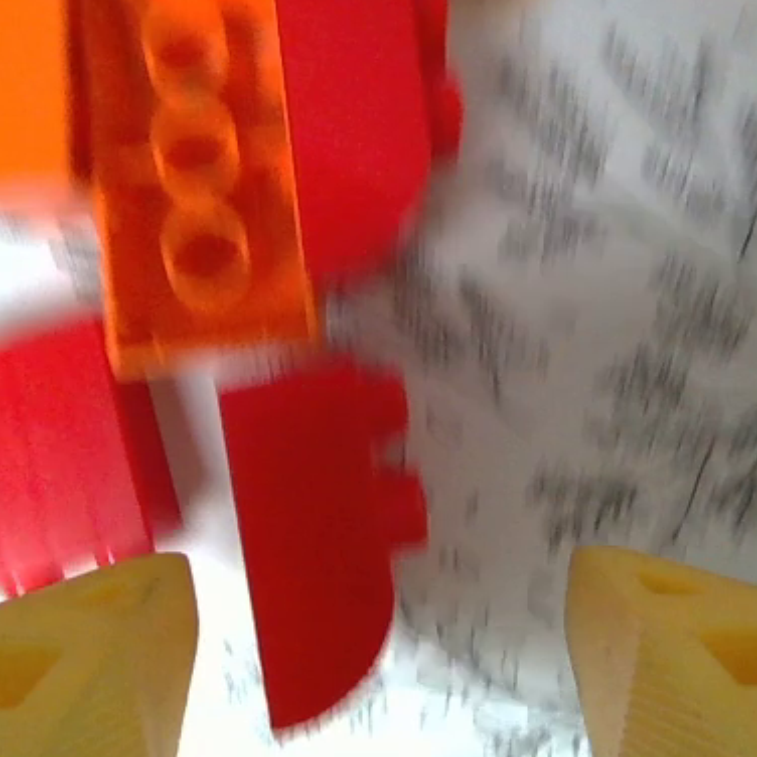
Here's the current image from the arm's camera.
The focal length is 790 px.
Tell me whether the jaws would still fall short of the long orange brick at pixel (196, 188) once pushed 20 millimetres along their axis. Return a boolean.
true
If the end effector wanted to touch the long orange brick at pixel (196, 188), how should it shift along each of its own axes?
left: 27 millimetres, then up: 36 millimetres, then forward: 43 millimetres
